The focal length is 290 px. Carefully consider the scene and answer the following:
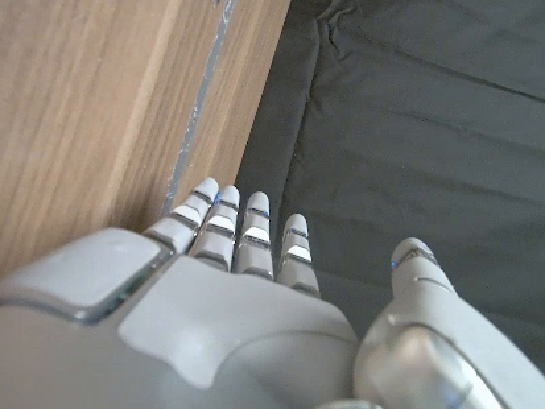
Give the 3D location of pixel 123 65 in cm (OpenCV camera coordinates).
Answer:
(-7.0, -6.1, 14.2)

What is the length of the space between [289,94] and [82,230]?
1.374 feet

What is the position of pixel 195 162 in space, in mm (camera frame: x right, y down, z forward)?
(-72, -36, 280)

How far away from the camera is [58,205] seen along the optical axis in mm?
127

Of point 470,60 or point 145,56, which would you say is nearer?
point 145,56

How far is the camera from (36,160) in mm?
110

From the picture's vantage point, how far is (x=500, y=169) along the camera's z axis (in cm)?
49.6

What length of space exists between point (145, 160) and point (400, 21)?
51.0 cm

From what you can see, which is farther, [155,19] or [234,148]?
[234,148]

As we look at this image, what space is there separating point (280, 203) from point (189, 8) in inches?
13.43

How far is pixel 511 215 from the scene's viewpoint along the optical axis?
1.625 ft

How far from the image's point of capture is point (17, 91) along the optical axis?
0.096 metres

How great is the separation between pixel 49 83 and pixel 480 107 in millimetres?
601

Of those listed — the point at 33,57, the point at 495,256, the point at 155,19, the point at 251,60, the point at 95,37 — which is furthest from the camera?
the point at 495,256

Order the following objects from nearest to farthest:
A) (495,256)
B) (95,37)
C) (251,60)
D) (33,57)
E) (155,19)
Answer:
(33,57) → (95,37) → (155,19) → (251,60) → (495,256)

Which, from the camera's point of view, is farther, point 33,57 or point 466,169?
point 466,169

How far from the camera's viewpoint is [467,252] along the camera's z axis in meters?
0.496

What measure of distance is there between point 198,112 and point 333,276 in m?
0.353

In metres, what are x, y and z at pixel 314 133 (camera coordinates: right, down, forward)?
(0.073, -0.111, 0.501)

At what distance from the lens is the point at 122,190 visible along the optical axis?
0.171 m

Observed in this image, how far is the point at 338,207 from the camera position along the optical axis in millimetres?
499

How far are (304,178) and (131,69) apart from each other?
375 millimetres

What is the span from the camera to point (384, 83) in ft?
1.641
